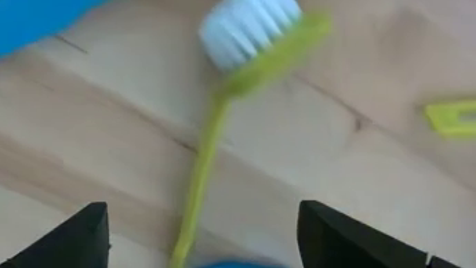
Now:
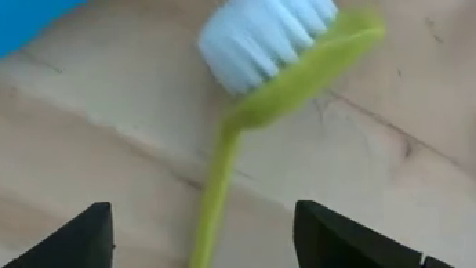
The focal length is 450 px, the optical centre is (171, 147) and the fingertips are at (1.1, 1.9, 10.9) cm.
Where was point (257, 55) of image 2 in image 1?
[243, 42]
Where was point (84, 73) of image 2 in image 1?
[105, 54]
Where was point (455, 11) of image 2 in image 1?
[391, 18]
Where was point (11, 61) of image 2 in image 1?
[47, 42]
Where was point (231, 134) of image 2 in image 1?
[221, 103]
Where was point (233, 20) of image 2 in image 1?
[226, 15]
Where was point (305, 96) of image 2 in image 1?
[276, 75]
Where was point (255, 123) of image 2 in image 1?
[239, 92]
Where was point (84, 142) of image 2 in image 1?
[101, 110]
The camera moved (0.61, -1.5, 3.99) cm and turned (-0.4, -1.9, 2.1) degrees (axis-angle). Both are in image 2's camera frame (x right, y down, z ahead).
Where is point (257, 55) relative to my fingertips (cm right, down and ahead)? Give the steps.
Same point in image 1: (243, 42)
Lens distortion: small
Corrected for the turn = (243, 42) rotated by (0.4, 1.9, -2.1) degrees = (255, 35)
Disparity in y = 35 - 55 = -20 px
Pixels from centre = 35 - 147 = -112 px
Depth = (focal length × move down - pixels from centre × move ahead) / disparity = (450 × (-1.5) - (-112) × 3.99) / (-20) = (-675 - (-446.88)) / (-20) = -228.12 / (-20) = 11.4 cm
Right of the camera = (x - centre x) × depth / focal length = (257 - 171) × 11.4 / 450 = 2.2 cm
Down from the camera = (y - centre y) × depth / focal length = (55 - 147) × 11.4 / 450 = -2.3 cm
Offset = (right, down, depth) - fingertips = (2.2, -2.3, 11.4) - (1.1, 1.9, 10.9) = (1.1, -4.2, 0.5) cm
Is that point where the fingertips would close? no
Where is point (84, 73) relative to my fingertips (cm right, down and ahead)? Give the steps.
Same point in image 1: (105, 54)
Lens distortion: small
Corrected for the turn = (105, 54) rotated by (0.4, 1.9, -2.1) degrees = (117, 53)
Disparity in x = 117 - 84 = 33 px
Pixels from centre = 117 - 171 = -54 px
Depth = (focal length × move right - pixels from centre × move ahead) / disparity = (450 × 0.61 - (-54) × 3.99) / 33 = (274.5 - (-215.46)) / 33 = 489.96 / 33 = 14.8 cm
Right of the camera = (x - centre x) × depth / focal length = (84 - 171) × 14.8 / 450 = -2.9 cm
Down from the camera = (y - centre y) × depth / focal length = (73 - 147) × 14.8 / 450 = -2.4 cm
Offset = (right, down, depth) - fingertips = (-2.9, -2.4, 14.8) - (1.1, 1.9, 10.9) = (-4.0, -4.3, 3.9) cm
Is that point where the fingertips would close? no
